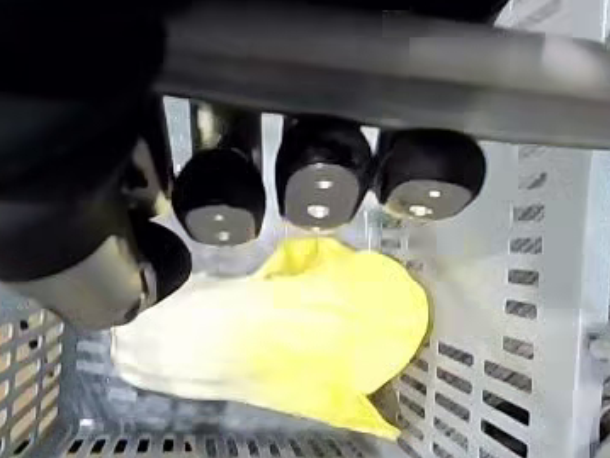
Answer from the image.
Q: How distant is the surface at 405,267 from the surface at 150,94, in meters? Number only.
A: 0.294
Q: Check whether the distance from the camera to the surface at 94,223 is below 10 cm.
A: Yes.
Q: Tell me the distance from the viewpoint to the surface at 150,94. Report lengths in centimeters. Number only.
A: 6.8
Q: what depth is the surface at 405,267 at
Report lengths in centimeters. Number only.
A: 34.6
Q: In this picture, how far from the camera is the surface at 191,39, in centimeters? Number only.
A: 6.5
